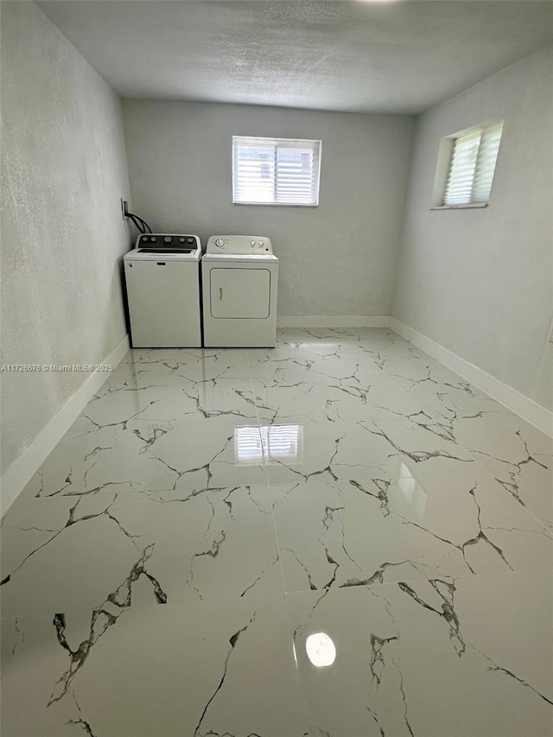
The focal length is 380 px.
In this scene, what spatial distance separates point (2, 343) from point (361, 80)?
9.34ft

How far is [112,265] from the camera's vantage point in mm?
3062

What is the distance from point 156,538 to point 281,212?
3.30 metres

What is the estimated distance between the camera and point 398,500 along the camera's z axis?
1713 mm

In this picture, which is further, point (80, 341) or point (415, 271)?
point (415, 271)

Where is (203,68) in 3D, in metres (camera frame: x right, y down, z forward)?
(-0.49, -2.02, 2.56)

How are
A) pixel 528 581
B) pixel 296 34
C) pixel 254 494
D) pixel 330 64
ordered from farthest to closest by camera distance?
pixel 330 64 > pixel 296 34 > pixel 254 494 > pixel 528 581

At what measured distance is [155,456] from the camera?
1.96m

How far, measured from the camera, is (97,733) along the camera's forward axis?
932 mm

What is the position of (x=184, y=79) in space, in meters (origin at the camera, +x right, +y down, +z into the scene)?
(-0.68, -2.12, 2.80)

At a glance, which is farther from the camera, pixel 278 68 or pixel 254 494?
pixel 278 68

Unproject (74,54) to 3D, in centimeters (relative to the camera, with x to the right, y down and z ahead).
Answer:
(-121, -189, 229)

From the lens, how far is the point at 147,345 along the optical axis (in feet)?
11.4

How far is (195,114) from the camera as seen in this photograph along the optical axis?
11.3ft

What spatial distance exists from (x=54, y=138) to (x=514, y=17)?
240 cm

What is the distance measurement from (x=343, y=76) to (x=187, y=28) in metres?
1.15

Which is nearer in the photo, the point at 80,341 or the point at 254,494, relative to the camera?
the point at 254,494

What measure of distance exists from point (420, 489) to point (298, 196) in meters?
3.18

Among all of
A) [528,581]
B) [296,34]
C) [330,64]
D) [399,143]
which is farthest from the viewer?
[399,143]

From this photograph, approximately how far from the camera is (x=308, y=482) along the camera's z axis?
1811 millimetres

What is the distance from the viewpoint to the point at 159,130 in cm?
346

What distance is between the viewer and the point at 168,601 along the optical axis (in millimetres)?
1240

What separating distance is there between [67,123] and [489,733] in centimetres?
319
